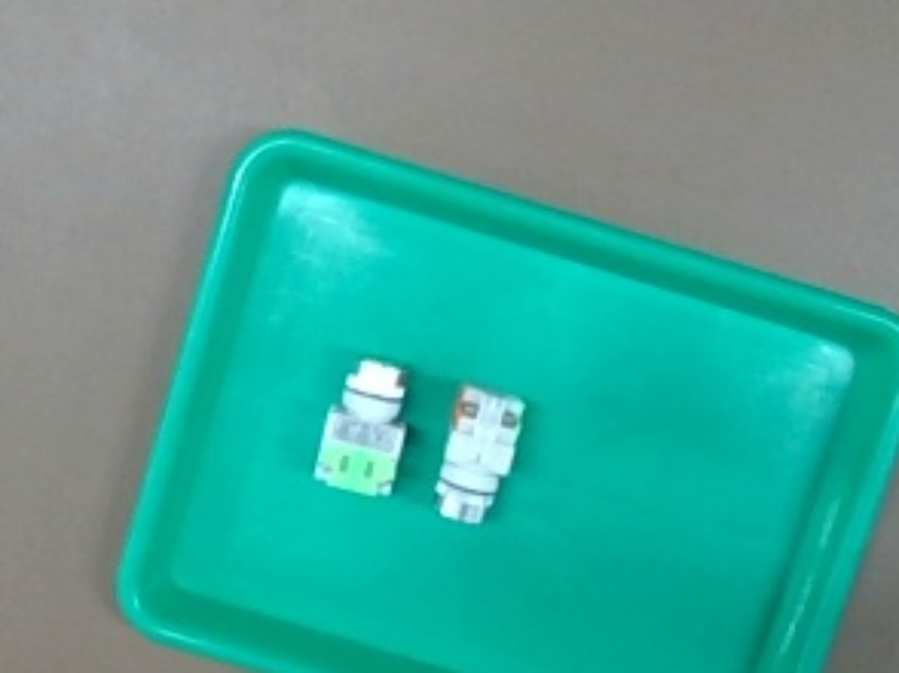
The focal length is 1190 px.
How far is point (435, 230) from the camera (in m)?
0.57
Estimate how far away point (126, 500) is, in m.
0.59
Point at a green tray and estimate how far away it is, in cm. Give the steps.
Pixel: (646, 598)
Opposite edges: (178, 370), (855, 573)
Apparent size = √((855 − 178)² + (573 − 370)²) = 707 px
Real size ≈ 34.0 cm
Depth = focal length × real size ÷ apparent size = 1190 × 34.0 ÷ 707 = 57.2 cm
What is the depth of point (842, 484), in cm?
57.6
